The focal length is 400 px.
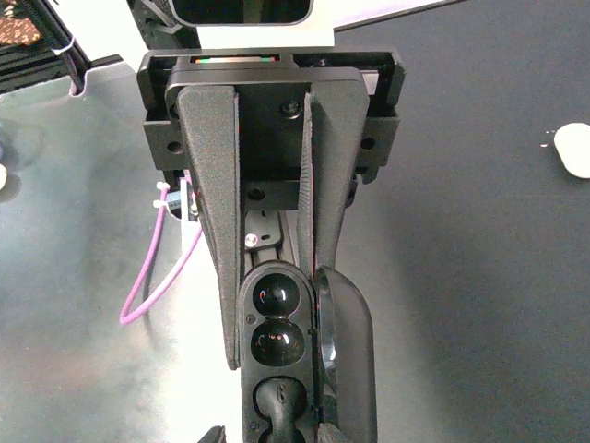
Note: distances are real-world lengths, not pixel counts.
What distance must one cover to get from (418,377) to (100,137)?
522 millimetres

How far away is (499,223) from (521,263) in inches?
1.86

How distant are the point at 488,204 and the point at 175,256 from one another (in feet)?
1.179

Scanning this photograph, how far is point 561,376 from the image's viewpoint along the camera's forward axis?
14.70 inches

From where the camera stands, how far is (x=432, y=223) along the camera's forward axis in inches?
17.84

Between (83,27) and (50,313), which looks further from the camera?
(83,27)

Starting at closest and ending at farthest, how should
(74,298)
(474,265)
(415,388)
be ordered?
(415,388) → (474,265) → (74,298)

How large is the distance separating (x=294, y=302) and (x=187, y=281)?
34.8 centimetres

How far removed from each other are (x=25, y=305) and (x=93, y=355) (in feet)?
0.400

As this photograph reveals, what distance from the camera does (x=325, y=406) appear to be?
0.113 metres

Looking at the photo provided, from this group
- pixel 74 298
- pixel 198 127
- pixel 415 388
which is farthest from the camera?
pixel 74 298

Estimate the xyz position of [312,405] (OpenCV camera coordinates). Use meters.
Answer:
(0.005, 0.056, 0.121)

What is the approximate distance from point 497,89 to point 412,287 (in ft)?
0.954

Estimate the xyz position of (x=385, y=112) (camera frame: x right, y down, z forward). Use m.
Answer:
(0.036, -0.044, 0.165)

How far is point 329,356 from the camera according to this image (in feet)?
0.373

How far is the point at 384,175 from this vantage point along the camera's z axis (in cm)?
48.7

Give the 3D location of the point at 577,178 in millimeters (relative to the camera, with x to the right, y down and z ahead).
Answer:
(307, -47, 459)

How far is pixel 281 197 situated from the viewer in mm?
166

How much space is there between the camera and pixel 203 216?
0.138 metres

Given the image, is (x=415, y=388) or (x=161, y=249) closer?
(x=415, y=388)

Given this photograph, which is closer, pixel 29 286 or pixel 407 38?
pixel 29 286

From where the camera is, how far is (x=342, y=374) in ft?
0.365

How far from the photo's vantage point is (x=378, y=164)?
0.178 meters
